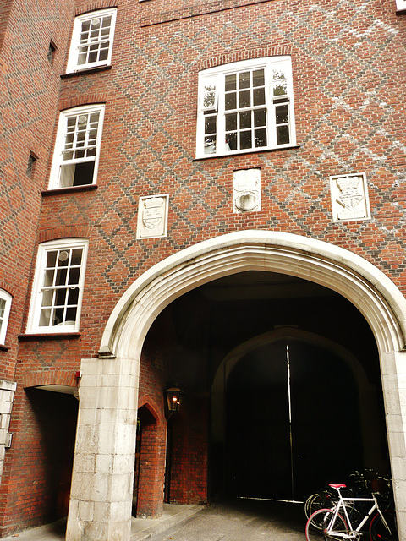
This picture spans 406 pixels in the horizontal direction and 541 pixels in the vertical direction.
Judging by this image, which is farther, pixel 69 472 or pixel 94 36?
pixel 94 36

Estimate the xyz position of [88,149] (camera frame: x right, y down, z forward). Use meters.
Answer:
(-2.55, -2.70, 9.78)

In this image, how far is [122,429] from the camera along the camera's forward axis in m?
7.24

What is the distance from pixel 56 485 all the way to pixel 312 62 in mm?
9732

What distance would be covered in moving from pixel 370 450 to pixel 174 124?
8.62 metres

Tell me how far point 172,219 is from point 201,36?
14.9ft

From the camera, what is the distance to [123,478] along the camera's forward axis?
7.06 meters

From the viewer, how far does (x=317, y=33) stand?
9125 mm

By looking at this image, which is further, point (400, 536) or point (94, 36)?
point (94, 36)

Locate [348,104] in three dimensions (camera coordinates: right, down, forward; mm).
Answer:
(2744, -3144, 8328)

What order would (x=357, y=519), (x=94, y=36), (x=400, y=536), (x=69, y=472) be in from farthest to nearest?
(x=94, y=36)
(x=69, y=472)
(x=357, y=519)
(x=400, y=536)

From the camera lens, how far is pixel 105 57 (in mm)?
10789

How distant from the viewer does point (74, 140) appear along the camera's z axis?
9852 millimetres

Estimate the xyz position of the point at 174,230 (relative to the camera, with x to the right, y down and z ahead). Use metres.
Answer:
(-0.53, -0.76, 8.30)

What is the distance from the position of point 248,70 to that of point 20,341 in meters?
7.15

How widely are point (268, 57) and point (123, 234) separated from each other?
4808mm

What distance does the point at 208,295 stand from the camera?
12.3m

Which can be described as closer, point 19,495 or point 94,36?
point 19,495

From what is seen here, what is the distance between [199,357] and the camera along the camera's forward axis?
11.7m

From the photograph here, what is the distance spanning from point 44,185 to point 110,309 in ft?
11.1

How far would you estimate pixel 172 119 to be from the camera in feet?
30.3

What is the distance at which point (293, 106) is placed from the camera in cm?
869

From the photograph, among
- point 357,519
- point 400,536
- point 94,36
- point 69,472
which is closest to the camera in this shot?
point 400,536
